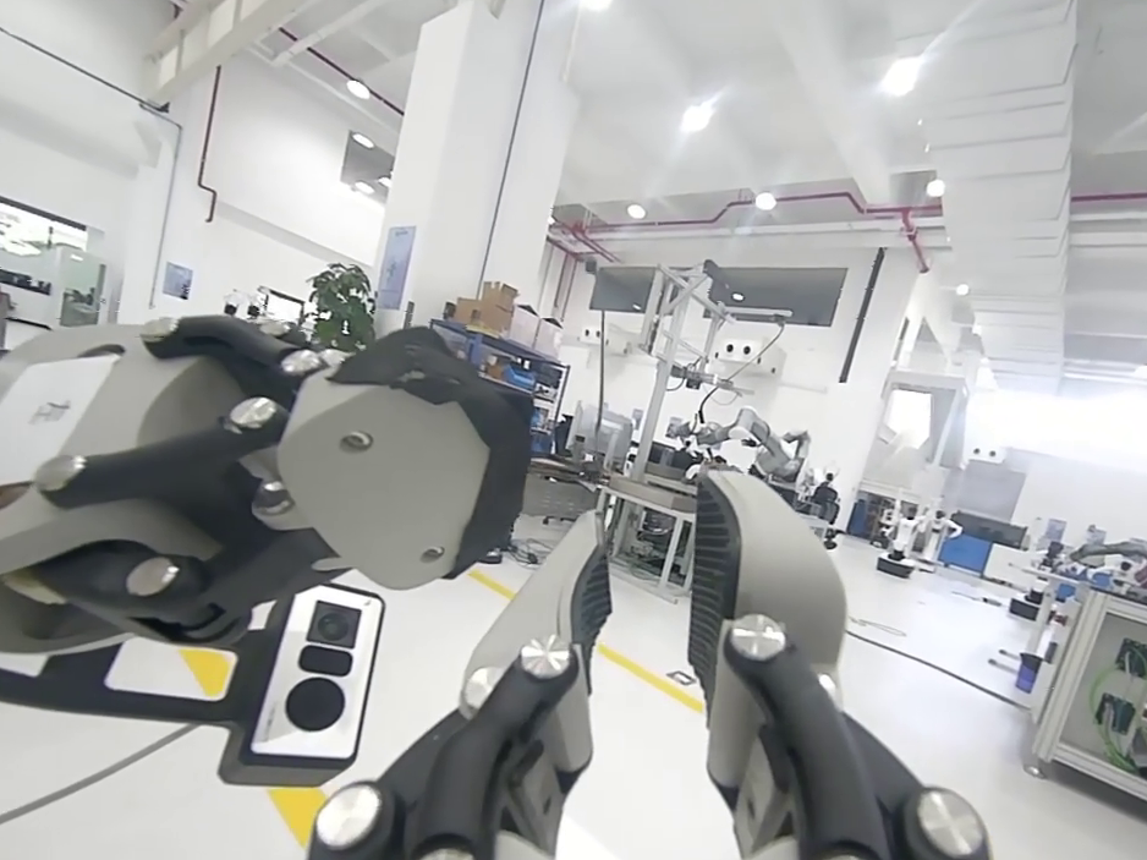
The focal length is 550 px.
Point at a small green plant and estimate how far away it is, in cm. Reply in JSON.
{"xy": [340, 296], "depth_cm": 477.8}
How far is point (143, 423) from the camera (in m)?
0.113
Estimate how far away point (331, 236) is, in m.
7.320
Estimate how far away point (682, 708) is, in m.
2.337
